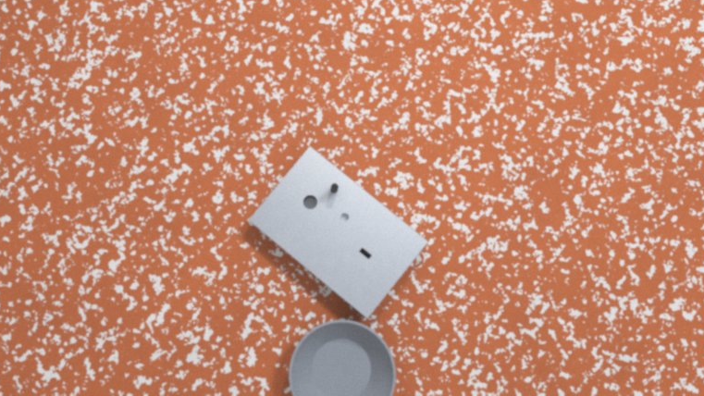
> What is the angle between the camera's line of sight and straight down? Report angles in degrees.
Approx. 6 degrees
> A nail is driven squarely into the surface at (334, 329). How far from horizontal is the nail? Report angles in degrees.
Approx. 37 degrees
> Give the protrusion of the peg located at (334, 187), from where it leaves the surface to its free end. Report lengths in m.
Approx. 0.02 m
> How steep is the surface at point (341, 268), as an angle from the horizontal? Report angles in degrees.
Approx. 0 degrees
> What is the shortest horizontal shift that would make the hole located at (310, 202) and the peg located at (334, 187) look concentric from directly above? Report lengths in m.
Approx. 0.02 m
